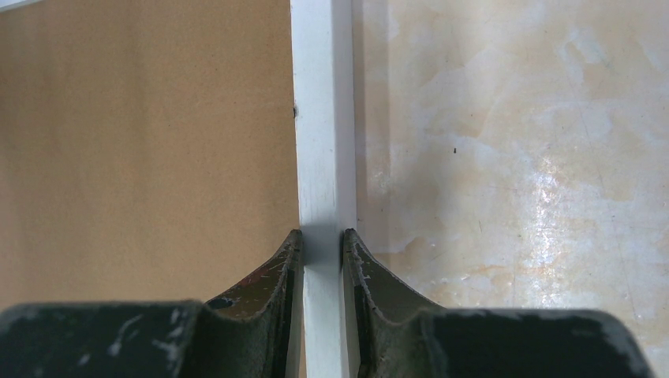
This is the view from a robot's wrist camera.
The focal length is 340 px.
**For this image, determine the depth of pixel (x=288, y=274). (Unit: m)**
0.097 m, roughly.

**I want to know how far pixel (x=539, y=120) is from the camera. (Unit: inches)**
About 5.2 in.

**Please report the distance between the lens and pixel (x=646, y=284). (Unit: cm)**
It's about 12.6 cm away.

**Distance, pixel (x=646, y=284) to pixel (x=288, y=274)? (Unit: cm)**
About 13.4 cm apart.

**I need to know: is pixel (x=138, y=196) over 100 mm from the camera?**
yes

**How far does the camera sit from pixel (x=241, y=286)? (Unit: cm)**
Close to 8.7 cm.

